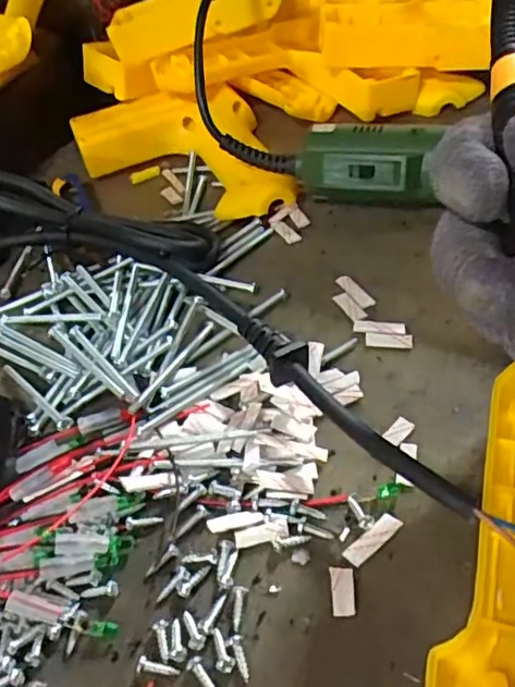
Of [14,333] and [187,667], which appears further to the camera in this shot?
[14,333]

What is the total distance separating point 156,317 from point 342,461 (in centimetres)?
12.1

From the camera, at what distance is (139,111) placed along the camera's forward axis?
1.323 ft

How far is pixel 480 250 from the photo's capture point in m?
0.183

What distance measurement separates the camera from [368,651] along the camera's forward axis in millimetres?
201

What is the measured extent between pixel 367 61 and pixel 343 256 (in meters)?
0.142

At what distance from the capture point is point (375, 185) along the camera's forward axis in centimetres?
32.2

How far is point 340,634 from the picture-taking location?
20.6 cm

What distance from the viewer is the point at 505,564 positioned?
188mm

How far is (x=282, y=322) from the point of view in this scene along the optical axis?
30.3cm

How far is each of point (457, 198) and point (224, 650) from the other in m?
0.160

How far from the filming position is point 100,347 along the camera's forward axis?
29.8 centimetres

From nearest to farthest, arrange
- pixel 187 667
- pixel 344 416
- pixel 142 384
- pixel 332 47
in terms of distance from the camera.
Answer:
pixel 187 667, pixel 344 416, pixel 142 384, pixel 332 47

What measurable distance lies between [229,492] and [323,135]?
0.198 metres

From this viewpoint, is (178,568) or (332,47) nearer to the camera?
(178,568)

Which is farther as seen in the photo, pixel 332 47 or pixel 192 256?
pixel 332 47

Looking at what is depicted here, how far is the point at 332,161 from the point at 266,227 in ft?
0.164

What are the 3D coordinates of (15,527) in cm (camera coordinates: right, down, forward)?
(-8.9, 6.8, 23.4)

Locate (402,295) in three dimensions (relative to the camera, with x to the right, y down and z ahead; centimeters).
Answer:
(7.0, -2.3, 30.2)

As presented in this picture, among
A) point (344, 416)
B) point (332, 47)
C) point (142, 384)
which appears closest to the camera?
point (344, 416)

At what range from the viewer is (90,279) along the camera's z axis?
32.0cm

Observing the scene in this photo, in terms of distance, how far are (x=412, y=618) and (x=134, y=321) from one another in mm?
182

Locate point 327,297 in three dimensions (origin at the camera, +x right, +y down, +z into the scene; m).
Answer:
(0.034, -0.023, 0.311)
